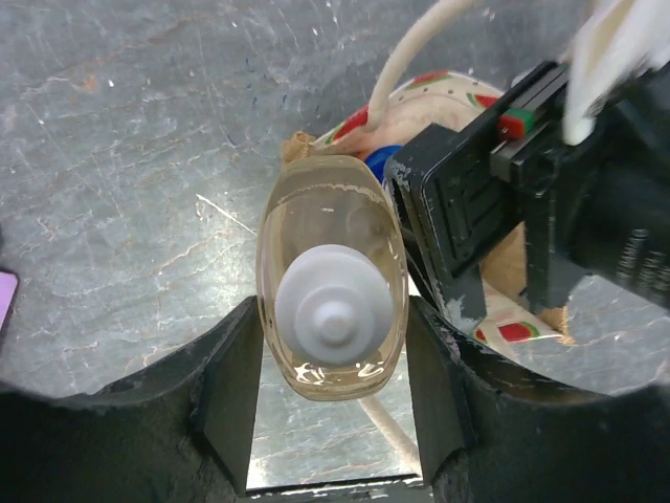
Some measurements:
Input: What's the span of the cream-capped greenish bottle along its longest direction?
Output: 8.6 cm.
Input: What gripper opening do I need for the cream-capped greenish bottle?
Output: 4.8 cm.
